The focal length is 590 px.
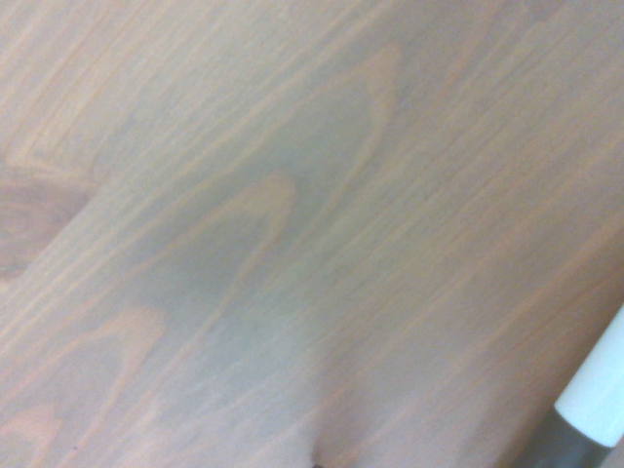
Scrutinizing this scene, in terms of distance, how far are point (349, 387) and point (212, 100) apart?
0.246ft

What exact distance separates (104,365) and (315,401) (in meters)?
0.053

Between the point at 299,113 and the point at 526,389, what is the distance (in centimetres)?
8.3

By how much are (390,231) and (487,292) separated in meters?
0.026

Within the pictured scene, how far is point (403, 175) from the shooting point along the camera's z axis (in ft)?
0.440

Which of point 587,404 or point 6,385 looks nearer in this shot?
point 587,404

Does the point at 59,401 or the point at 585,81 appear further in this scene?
the point at 59,401

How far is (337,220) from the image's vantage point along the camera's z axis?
13.7 centimetres

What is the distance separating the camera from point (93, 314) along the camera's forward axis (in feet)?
0.476

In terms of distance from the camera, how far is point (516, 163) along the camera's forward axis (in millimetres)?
132

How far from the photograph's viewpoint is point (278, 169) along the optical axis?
136 millimetres

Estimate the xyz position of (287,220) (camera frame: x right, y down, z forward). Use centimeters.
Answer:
(-0.6, -0.2, 13.8)

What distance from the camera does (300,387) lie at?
0.471 ft

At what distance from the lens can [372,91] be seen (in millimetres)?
132

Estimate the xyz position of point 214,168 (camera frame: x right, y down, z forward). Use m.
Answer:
(-0.023, -0.014, 0.137)

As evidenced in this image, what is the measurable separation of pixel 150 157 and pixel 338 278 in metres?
0.052

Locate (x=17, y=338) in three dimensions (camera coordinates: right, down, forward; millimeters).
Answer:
(-73, 27, 148)

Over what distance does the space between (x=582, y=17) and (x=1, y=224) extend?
0.140 meters

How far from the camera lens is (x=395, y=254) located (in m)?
0.137

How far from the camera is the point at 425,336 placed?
13.9 cm
